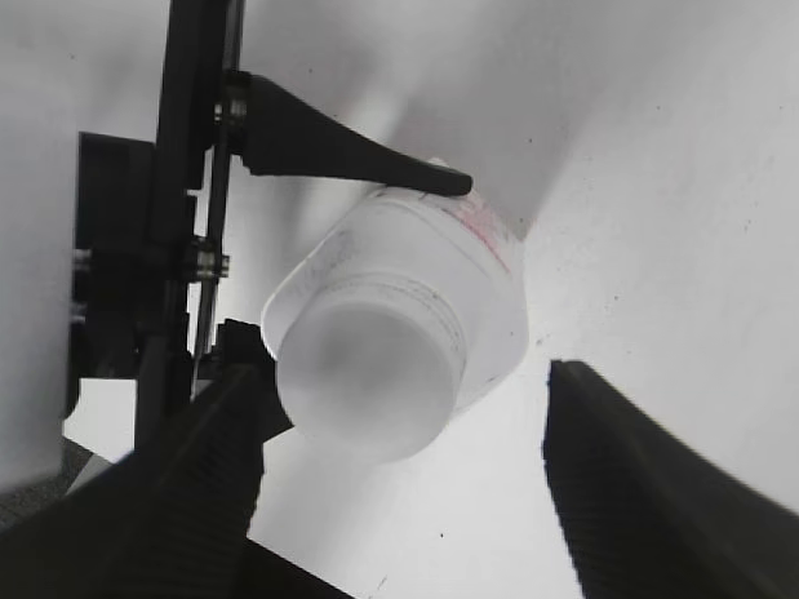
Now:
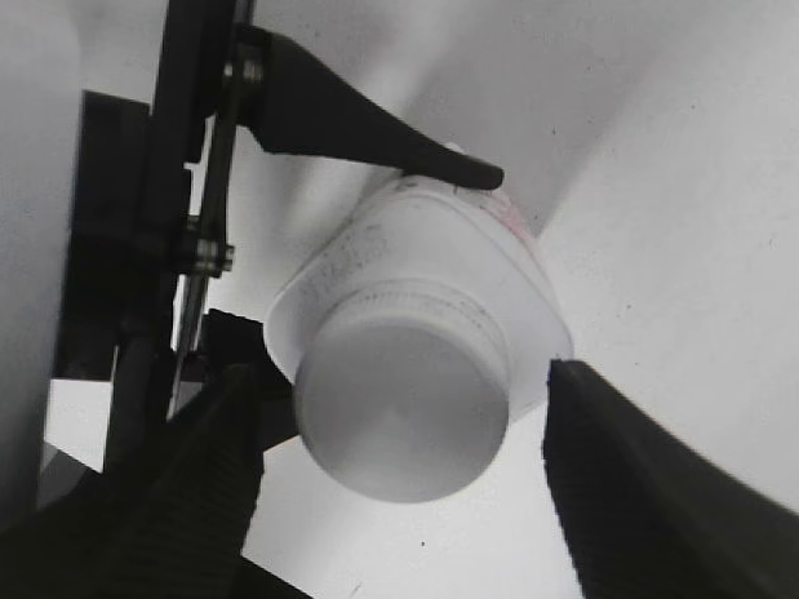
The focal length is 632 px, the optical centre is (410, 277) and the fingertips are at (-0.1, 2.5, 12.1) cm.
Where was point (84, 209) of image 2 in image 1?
[101, 232]
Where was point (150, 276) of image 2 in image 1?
[157, 283]
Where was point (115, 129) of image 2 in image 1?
[124, 166]
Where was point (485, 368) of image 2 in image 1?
[433, 343]
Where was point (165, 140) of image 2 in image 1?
[167, 171]
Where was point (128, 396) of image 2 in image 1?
[149, 391]
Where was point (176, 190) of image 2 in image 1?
[178, 212]
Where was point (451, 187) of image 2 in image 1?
[419, 195]
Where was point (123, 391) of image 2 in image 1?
[144, 387]
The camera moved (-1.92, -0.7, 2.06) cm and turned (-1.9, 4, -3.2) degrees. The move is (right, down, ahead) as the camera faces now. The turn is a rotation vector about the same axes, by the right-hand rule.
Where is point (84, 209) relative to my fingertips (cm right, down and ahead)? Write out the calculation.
Match in image 1: (101, 232)
Lens distortion: small
Corrected for the turn = (101, 232) rotated by (1.9, -4, 3.2) degrees = (47, 190)
Shift in x = 47 - 84 = -37 px
Pixels from centre = 47 - 410 = -363 px
Depth = (focal length * move right - pixels from centre * move ahead) / shift = (632 * (-1.92) - (-363) * 2.06) / (-37) = (-1213.44 - (-747.78)) / (-37) = -465.66 / (-37) = 12.6 cm
Right of the camera = (x - centre x) * depth / focal length = (84 - 410) * 12.6 / 632 = -6.5 cm
Down from the camera = (y - centre y) * depth / focal length = (209 - 277) * 12.6 / 632 = -1.4 cm
From the fingertips = (right, down, depth) - fingertips = (-6.5, -1.4, 12.6) - (-0.1, 2.5, 12.1) = (-6.4, -3.9, 0.5) cm
If I closed now, would that point be between the fingertips? no
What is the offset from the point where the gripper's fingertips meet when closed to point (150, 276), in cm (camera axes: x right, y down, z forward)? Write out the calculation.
Match in image 1: (157, 283)
Lens distortion: small
Corrected for the turn = (157, 283) rotated by (1.9, -4, 3.2) degrees = (105, 246)
Shift in x = 105 - 150 = -45 px
Pixels from centre = 105 - 410 = -305 px
Depth = (focal length * move right - pixels from centre * move ahead) / shift = (632 * (-1.92) - (-305) * 2.06) / (-45) = (-1213.44 - (-628.3)) / (-45) = -585.14 / (-45) = 13.0 cm
Right of the camera = (x - centre x) * depth / focal length = (150 - 410) * 13.0 / 632 = -5.3 cm
Down from the camera = (y - centre y) * depth / focal length = (276 - 277) * 13.0 / 632 = 0.0 cm
From the fingertips = (right, down, depth) - fingertips = (-5.3, 0.0, 13.0) - (-0.1, 2.5, 12.1) = (-5.2, -2.5, 0.9) cm
If I closed now, would that point be between the fingertips? no
